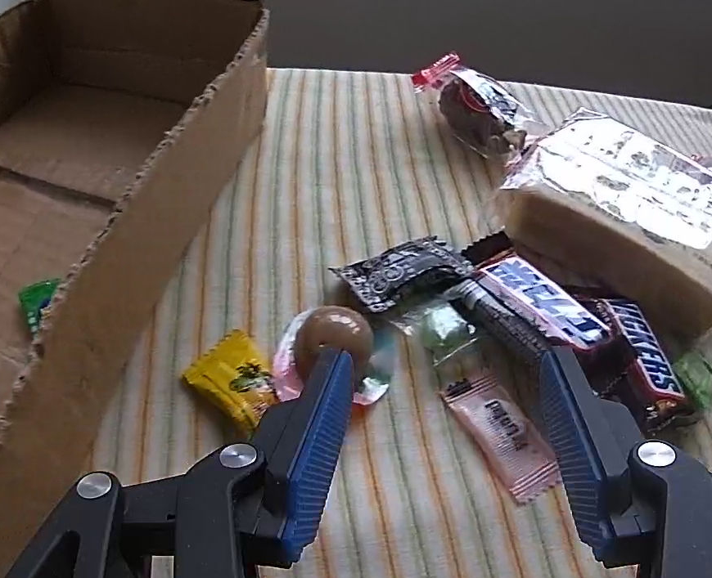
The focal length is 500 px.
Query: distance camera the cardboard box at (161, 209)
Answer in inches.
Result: 6.1 in
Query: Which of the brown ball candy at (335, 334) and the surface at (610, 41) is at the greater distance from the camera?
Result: the surface at (610, 41)
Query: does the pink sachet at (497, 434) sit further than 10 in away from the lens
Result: no
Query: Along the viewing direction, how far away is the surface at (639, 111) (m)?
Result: 0.300 m
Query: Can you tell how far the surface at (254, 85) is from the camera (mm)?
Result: 207 mm
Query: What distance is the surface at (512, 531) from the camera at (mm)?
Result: 141 mm
